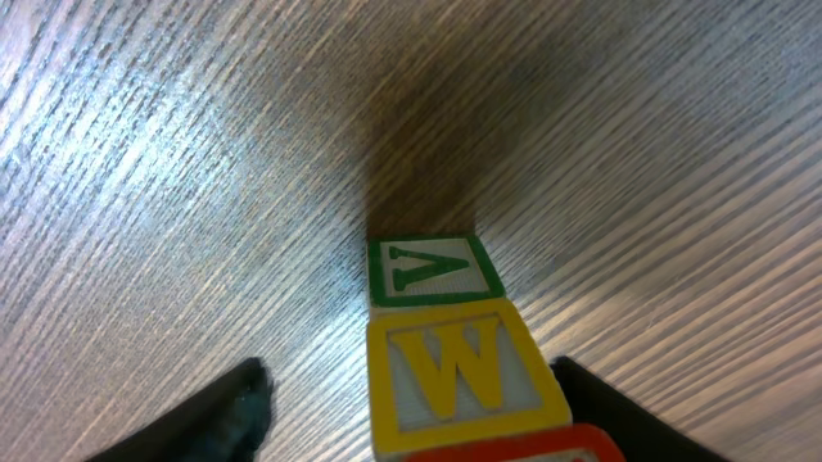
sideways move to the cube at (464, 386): 10 mm to the right.
